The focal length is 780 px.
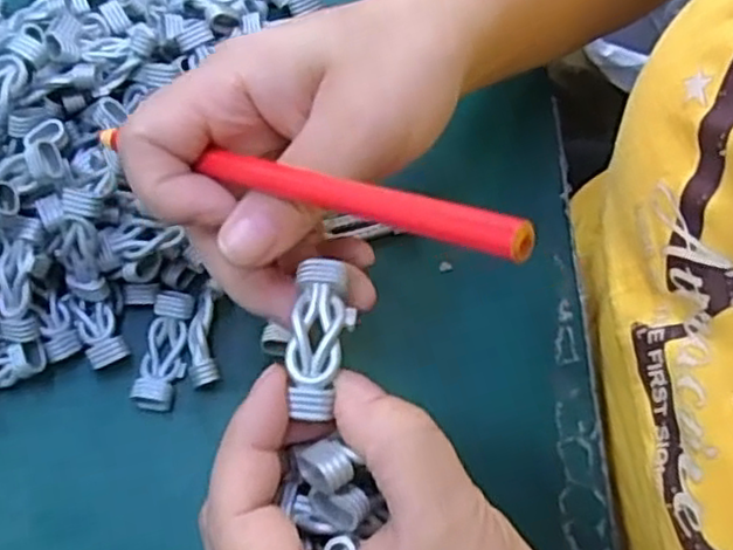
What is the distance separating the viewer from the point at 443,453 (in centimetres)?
20.5

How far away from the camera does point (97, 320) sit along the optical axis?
30.4cm

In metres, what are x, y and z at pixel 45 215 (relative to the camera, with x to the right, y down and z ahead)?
(-0.119, -0.022, 0.288)

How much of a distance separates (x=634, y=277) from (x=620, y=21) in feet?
0.441

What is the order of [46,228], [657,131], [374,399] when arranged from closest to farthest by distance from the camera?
[374,399] < [657,131] < [46,228]

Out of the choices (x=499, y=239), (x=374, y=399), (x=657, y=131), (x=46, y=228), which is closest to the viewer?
(x=499, y=239)

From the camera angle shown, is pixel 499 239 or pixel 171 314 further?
pixel 171 314

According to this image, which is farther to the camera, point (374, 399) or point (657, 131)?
point (657, 131)

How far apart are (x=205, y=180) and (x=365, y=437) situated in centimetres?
8.5

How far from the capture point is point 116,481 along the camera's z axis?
0.299 metres

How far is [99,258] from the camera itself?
0.962 feet

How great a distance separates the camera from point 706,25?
230 millimetres

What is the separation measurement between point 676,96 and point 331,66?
0.106m

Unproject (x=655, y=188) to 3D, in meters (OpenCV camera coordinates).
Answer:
(0.091, -0.027, 0.245)

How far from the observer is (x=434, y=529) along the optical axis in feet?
0.644

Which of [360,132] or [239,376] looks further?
[239,376]

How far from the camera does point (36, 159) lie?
11.19 inches

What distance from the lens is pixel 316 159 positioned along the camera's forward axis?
0.224 meters

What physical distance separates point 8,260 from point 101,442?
0.077 metres

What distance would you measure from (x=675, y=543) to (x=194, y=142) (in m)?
0.173

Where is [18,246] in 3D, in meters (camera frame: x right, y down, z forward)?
(-0.129, -0.011, 0.289)

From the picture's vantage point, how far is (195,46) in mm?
318

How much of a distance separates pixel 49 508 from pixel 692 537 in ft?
0.721
